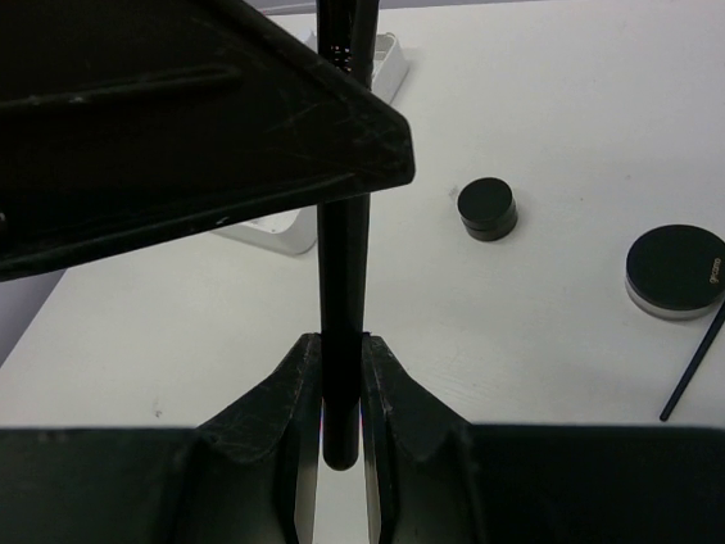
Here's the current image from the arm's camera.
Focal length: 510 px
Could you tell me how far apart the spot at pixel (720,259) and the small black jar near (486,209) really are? Approx. 15.9 cm
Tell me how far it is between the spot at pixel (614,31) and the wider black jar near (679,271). Approx. 27.5 cm
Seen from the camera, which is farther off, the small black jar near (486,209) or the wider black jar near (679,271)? The small black jar
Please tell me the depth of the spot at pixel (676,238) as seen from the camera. Approx. 35.1 cm
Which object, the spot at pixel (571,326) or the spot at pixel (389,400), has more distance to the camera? The spot at pixel (571,326)
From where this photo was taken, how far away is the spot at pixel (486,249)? Approx. 43.1 cm
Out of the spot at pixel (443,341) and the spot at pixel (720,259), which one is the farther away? The spot at pixel (443,341)
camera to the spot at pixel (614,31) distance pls Approx. 49.0 cm
